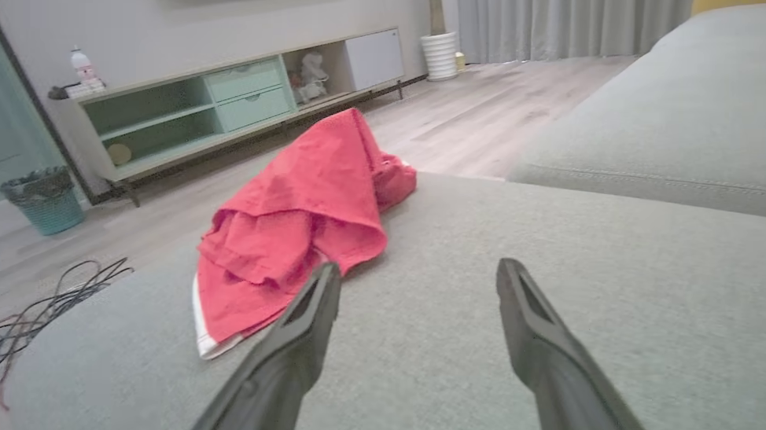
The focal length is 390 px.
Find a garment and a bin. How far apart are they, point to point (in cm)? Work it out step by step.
Garment: at (295, 219), depth: about 34.5 cm
Bin: at (44, 198), depth: about 160.8 cm
Difference in the image plane: about 148.7 cm
Depth difference = 160.8 - 34.5 = 126.3 cm
Total distance = sqrt(difference in the image plane^2 + depth difference^2) = sqrt(148.7^2 + 126.3^2) = 195.1 cm
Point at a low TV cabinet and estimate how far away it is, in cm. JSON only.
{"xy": [240, 101], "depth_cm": 202.7}
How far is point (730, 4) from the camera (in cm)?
199.3
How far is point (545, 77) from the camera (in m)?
2.812
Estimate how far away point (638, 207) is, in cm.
34.9
